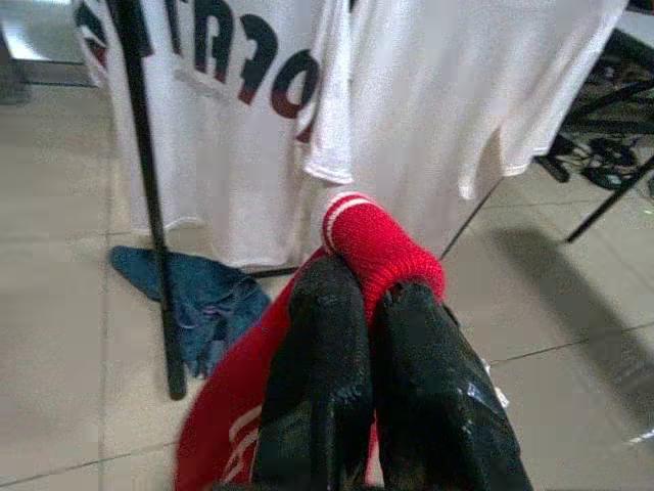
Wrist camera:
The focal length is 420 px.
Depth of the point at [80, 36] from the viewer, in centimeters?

57.5cm

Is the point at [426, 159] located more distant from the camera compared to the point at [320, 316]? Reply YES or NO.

YES

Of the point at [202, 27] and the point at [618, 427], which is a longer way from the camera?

the point at [618, 427]

